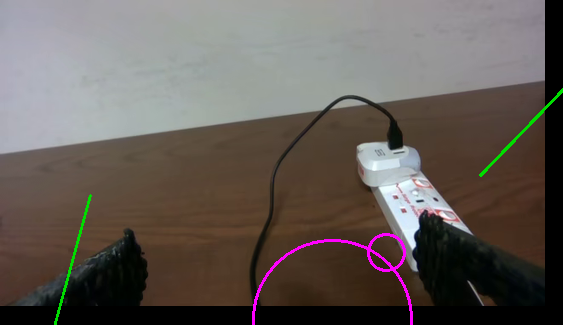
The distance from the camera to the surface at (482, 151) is 400 mm.
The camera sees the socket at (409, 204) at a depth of 299 mm.
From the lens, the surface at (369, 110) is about 580 mm away.
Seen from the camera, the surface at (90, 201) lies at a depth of 450 mm.
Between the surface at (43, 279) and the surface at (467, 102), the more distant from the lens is the surface at (467, 102).
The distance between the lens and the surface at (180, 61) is 566 mm.
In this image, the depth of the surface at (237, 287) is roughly 276 mm.
